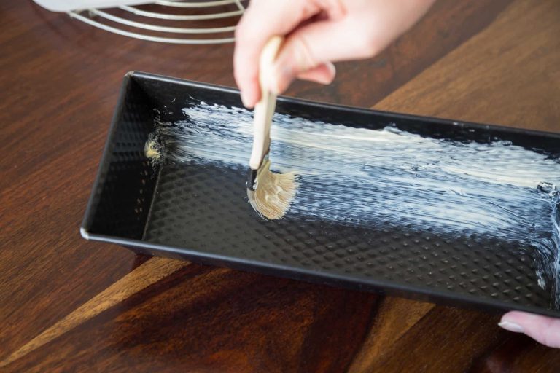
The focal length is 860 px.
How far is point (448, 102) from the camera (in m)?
0.586
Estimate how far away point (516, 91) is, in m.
0.587
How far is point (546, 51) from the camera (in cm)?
60.1
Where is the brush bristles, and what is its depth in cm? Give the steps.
Pixel: (273, 192)
Opposite edges: (267, 218), (270, 162)
Apparent size = √((270 − 267)² + (218 − 162)²) = 56 px
Real size ≈ 3.8 cm
Distance = focal length × real size / apparent size = 860 × 3.8 / 56 = 58.4 cm
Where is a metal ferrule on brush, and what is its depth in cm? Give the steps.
Pixel: (255, 174)
Opposite edges: (249, 189), (267, 151)
Apparent size = √((267 − 249)² + (189 − 151)²) = 42 px
Real size ≈ 2.8 cm
Distance = focal length × real size / apparent size = 860 × 2.8 / 42 = 57.3 cm
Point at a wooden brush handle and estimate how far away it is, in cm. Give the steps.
Pixel: (265, 103)
Opposite edges: (256, 169), (273, 36)
Apparent size = √((273 − 256)² + (169 − 36)²) = 134 px
Real size ≈ 7.8 cm
Distance = focal length × real size / apparent size = 860 × 7.8 / 134 = 50.1 cm
